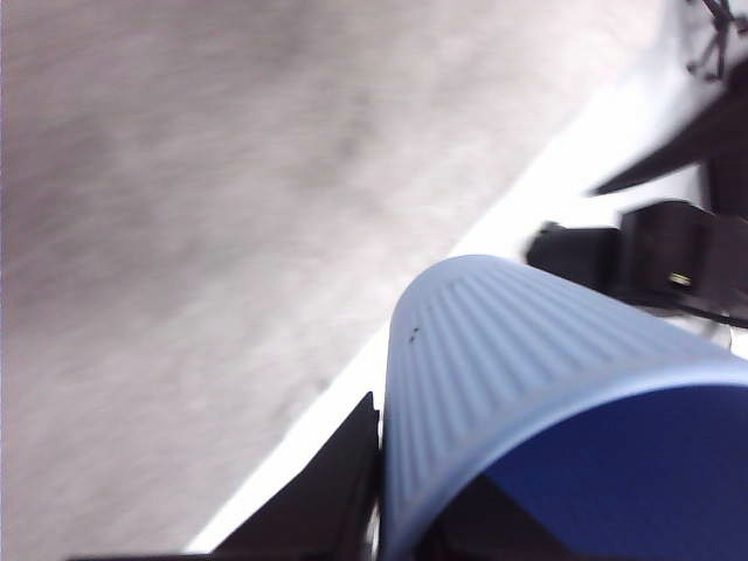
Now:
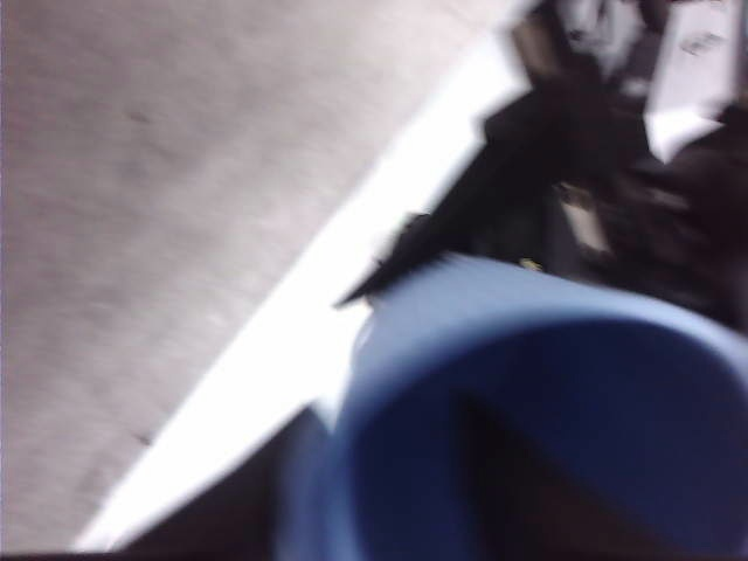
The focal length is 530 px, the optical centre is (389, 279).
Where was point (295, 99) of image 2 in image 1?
[473, 100]
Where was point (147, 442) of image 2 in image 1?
[325, 385]
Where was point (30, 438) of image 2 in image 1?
[248, 366]
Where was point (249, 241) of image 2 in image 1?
[420, 225]
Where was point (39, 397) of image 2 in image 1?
[258, 332]
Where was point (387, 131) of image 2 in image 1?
[541, 138]
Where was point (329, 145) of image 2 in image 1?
[493, 145]
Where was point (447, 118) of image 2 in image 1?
[593, 132]
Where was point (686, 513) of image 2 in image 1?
out of view
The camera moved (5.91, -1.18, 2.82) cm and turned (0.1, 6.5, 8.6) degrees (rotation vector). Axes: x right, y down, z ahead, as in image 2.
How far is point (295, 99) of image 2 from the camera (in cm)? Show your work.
Same point in image 1: (473, 100)
Lens distortion: small
Without the rotation = (473, 100) rotated by (-0.1, -6.5, -8.6) degrees = (385, 97)
Shift in x = 385 − 295 = 90 px
Pixels from centre = 385 − 389 = -4 px
Depth = (focal length × move right − pixels from centre × move ahead) / shift = (530 × 5.91 − (-4) × 2.82) / 90 = (3132.3 − (-11.28)) / 90 = 3143.58 / 90 = 34.9 cm
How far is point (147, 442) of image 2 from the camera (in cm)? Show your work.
Same point in image 1: (325, 385)
Lens distortion: small
Without the rotation = (325, 385) rotated by (-0.1, -6.5, -8.6) degrees = (280, 401)
Shift in x = 280 − 147 = 133 px
Pixels from centre = 280 − 389 = -109 px
Depth = (focal length × move right − pixels from centre × move ahead) / shift = (530 × 5.91 − (-109) × 2.82) / 133 = (3132.3 − (-307.38)) / 133 = 3439.68 / 133 = 25.9 cm
